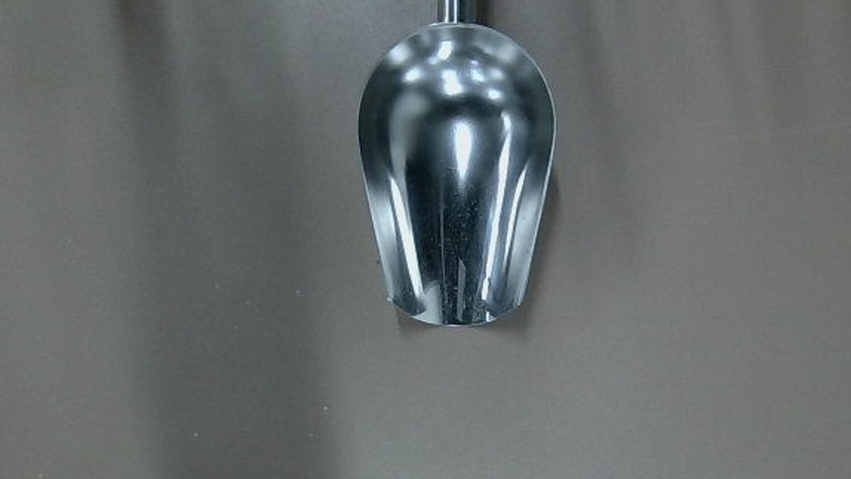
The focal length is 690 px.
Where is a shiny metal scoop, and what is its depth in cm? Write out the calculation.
Position in the image: (455, 111)
Edges: (361, 140), (553, 140)
Size in the image = 553 − 361 = 192 px
True size ≈ 9.3 cm
Depth = focal length × true size / size in the image = 690 × 9.3 / 192 = 33.4 cm
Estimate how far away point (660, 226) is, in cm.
37.1
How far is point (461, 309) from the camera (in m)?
0.350
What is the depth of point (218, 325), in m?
0.366
